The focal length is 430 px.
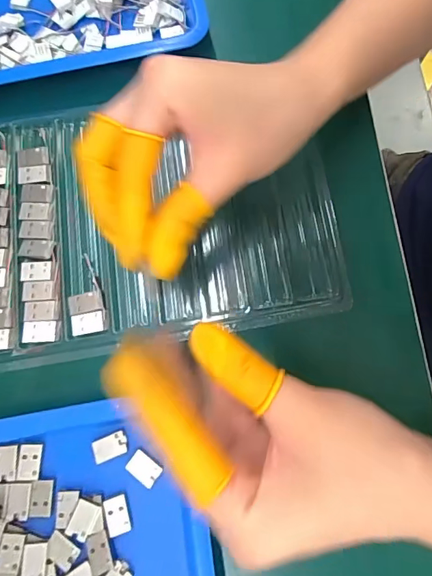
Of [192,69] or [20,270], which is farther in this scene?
[20,270]

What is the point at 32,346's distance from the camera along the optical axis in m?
0.282

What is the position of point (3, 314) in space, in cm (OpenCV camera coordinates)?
(-12.7, 1.0, 28.5)

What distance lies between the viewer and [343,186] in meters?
0.282

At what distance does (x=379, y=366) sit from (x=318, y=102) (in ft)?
0.545

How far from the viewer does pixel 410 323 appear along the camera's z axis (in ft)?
0.882

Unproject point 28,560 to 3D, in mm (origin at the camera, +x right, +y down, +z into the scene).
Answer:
(-95, 134, 272)

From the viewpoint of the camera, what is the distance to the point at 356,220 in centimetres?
28.3

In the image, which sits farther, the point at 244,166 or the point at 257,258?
the point at 257,258

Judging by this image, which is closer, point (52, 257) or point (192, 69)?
point (192, 69)

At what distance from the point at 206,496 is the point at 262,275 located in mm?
134

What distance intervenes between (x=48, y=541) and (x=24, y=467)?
0.039m

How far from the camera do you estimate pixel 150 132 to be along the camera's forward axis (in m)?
0.172

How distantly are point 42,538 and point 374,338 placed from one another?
0.698ft

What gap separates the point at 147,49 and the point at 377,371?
255 millimetres

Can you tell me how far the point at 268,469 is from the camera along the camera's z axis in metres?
0.183

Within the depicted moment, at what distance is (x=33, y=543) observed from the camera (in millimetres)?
273

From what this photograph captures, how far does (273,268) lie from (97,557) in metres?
0.180

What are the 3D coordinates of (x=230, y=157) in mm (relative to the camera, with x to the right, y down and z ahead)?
(7, -59, 183)

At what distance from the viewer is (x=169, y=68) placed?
16.6 centimetres

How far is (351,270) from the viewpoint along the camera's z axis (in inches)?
11.06
